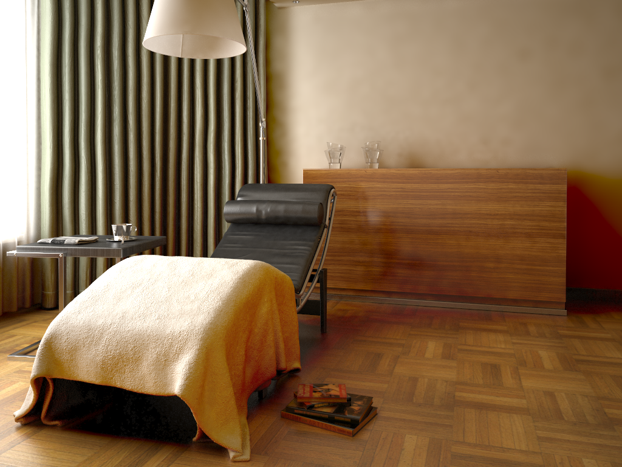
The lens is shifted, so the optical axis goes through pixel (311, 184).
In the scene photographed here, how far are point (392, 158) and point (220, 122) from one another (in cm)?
130

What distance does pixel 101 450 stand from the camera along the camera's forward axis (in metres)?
1.64

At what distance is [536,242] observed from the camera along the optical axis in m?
3.30

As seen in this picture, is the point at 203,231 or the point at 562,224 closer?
the point at 562,224

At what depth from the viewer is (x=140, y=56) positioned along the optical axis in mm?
3609

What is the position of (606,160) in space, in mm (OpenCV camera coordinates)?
(1970, -162, 3576)

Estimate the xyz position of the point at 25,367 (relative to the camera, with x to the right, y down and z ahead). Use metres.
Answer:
(-1.25, 0.80, 2.35)

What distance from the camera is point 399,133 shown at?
3959 millimetres

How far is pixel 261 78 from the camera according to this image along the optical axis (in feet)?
13.2

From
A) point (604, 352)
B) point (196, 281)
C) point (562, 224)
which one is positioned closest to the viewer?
point (196, 281)

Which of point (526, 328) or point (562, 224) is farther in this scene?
point (562, 224)

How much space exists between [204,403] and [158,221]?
7.33ft

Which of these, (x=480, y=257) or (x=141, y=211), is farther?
(x=141, y=211)

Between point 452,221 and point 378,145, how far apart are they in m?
0.72

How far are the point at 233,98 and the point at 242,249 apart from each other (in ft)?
4.77

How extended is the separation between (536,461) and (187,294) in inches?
47.3

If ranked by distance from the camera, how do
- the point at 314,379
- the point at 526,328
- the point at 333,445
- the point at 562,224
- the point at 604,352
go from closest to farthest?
1. the point at 333,445
2. the point at 314,379
3. the point at 604,352
4. the point at 526,328
5. the point at 562,224

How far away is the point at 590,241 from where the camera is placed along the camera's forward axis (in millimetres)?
3611

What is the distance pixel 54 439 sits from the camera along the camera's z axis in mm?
1711

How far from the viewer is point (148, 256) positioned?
218 cm

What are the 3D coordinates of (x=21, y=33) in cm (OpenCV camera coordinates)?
(-176, -92, 326)

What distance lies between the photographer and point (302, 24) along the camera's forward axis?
416 cm

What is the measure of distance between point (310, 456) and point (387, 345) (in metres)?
1.14
